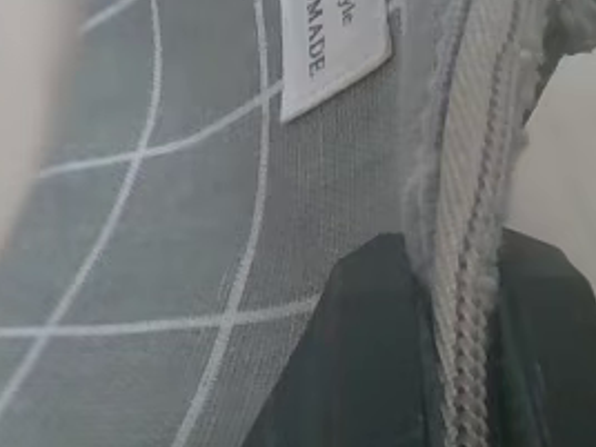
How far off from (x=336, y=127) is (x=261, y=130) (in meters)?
0.022

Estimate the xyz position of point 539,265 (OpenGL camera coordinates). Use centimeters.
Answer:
(2.0, -0.4, -7.3)

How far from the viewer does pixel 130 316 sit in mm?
141

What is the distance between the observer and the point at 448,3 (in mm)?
88

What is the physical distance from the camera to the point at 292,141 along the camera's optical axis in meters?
0.135

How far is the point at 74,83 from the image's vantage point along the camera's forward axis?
8.44 inches

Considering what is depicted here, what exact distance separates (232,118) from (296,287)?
0.045m

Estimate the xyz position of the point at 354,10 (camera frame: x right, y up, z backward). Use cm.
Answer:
(0.9, 3.2, -13.0)

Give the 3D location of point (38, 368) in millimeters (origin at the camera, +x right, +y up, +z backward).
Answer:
(-41, -23, -142)

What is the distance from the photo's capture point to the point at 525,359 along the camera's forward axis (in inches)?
2.55

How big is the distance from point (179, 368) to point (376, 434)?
68 mm

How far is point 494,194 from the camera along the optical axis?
0.074 meters

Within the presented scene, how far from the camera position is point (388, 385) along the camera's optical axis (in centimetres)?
6.4

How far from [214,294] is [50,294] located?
0.042 meters

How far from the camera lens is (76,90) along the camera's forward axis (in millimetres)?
212

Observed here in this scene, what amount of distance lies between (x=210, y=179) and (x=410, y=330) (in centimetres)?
8.8

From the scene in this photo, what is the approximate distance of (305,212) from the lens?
0.125 m
